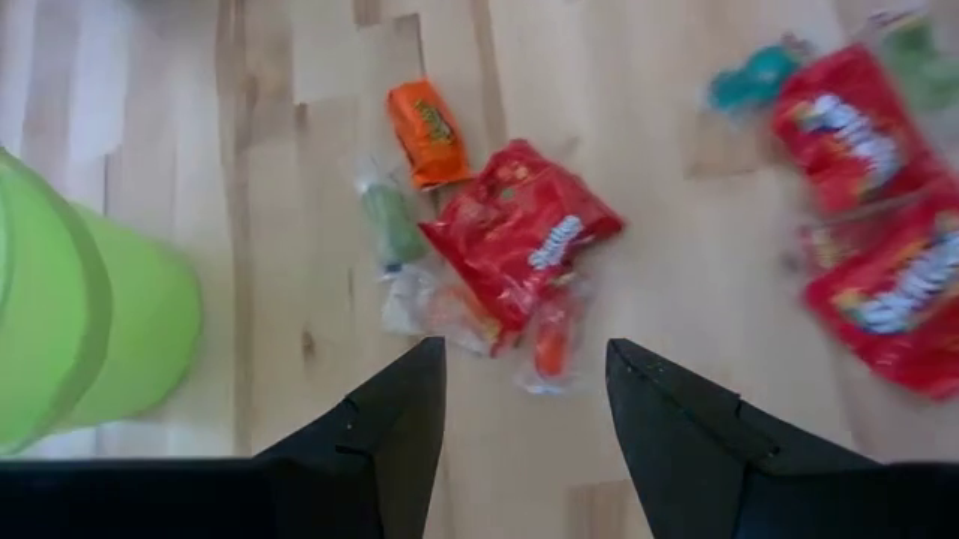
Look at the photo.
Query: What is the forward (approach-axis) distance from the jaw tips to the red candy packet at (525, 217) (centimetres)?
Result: About 13.9cm, forward only.
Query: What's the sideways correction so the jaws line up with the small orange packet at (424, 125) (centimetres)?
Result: 4.3cm to the left, approximately.
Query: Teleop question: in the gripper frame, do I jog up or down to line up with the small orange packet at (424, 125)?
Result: You'd move up.
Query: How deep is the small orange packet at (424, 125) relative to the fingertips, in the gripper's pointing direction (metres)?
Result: 0.181m or so.
